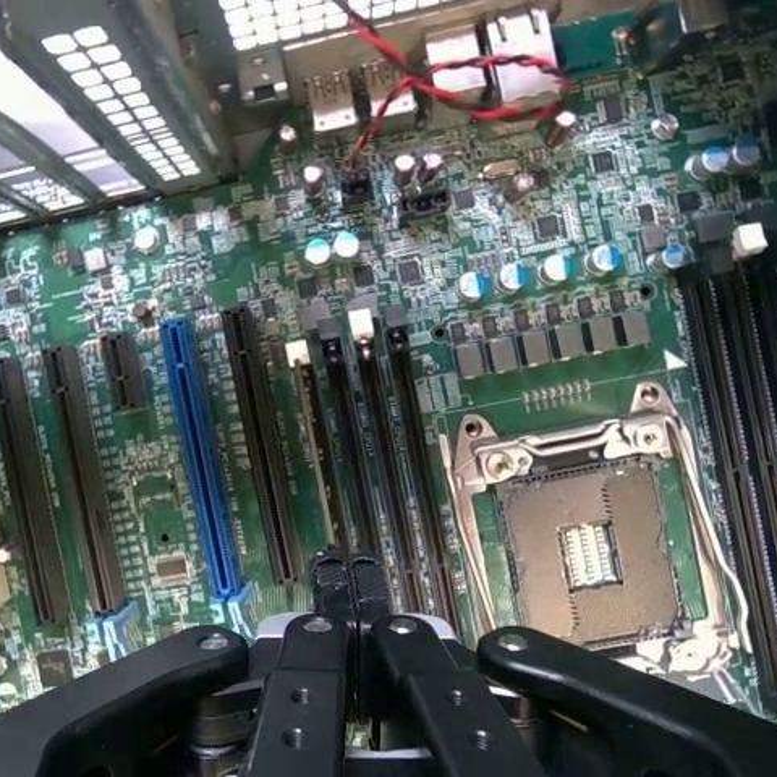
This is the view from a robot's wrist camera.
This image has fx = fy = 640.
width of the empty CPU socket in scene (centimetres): 4.8
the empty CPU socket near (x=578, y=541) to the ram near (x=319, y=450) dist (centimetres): 8.8
